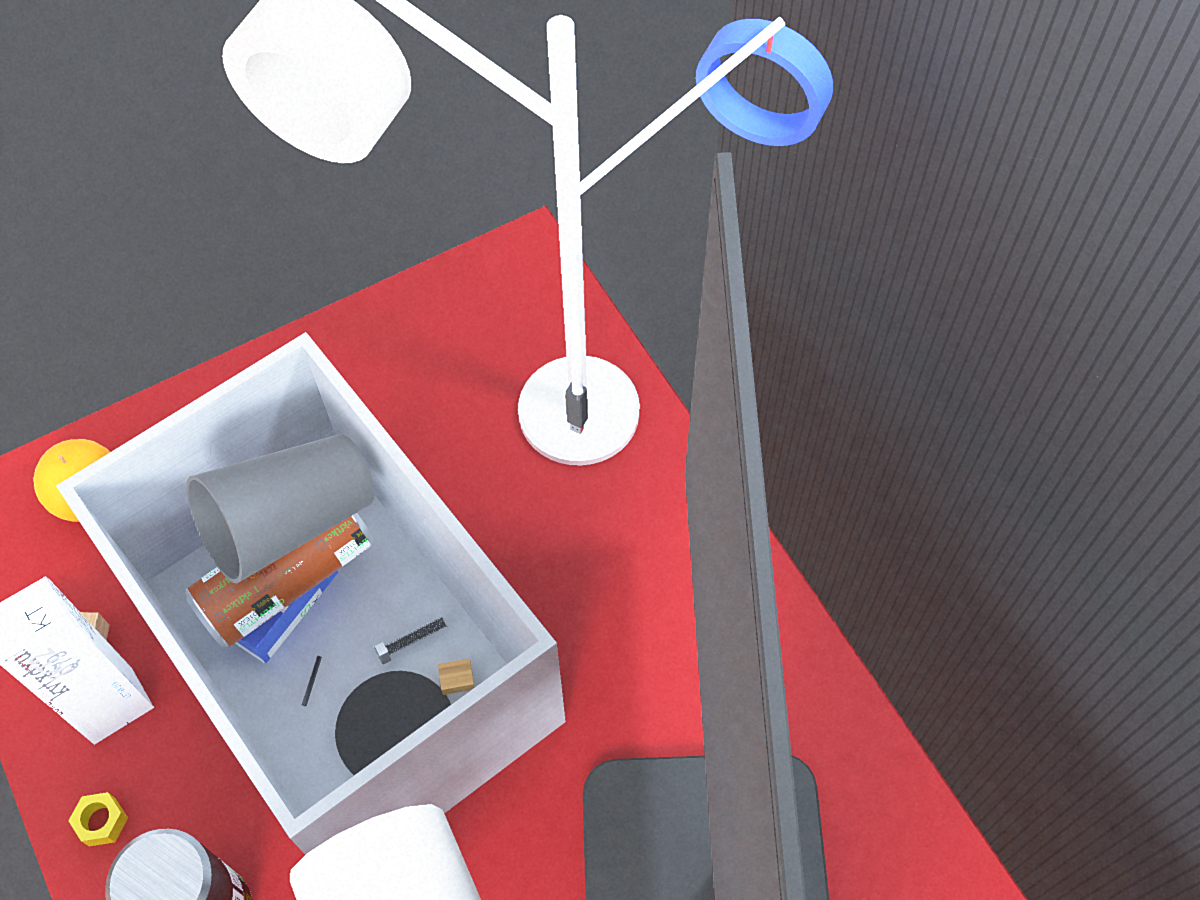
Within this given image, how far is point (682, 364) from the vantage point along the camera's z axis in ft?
6.29

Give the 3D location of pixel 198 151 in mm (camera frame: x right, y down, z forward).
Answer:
(-608, -452, 2104)

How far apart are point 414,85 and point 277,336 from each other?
1.07 m

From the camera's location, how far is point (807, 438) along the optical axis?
1491 millimetres

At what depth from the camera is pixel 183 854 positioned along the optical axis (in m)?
0.88

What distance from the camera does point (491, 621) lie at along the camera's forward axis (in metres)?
1.00

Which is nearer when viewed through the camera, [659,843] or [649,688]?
[659,843]

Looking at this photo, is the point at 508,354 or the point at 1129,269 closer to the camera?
the point at 1129,269

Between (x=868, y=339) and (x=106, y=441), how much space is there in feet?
2.18

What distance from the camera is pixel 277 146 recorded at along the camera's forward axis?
210.7 cm

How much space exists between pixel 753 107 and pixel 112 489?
528mm

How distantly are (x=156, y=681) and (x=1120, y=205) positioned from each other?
761 mm

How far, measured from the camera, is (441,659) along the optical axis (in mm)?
1059

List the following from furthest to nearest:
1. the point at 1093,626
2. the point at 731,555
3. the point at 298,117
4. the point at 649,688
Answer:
the point at 1093,626 > the point at 649,688 > the point at 298,117 > the point at 731,555

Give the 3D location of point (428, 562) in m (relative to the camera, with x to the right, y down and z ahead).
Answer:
(-0.135, 0.088, 1.092)

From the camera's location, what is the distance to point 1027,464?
1.10m

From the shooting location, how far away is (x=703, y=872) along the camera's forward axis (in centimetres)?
97.6

